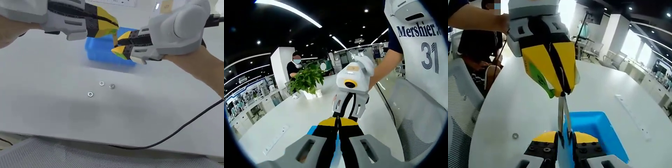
Pixel (510, 94) is how far from the camera?
Roughly 298 mm.
which one is more distant pixel (605, 83) or pixel (576, 27)
Looks like pixel (576, 27).
Is distance camera to pixel (490, 137) smaller than 300 mm? (yes/no)
Yes
Who's farther from the camera here, pixel (498, 132) or pixel (638, 49)?
Pixel (638, 49) is further away.
What's the camera's distance to pixel (622, 35)?
3103 mm.
how far is pixel (622, 35) from pixel (576, 27) in real life
About 1977 mm.
Find the distance between pixel (605, 83) and pixel (490, 137).
Estimated: 615 mm.
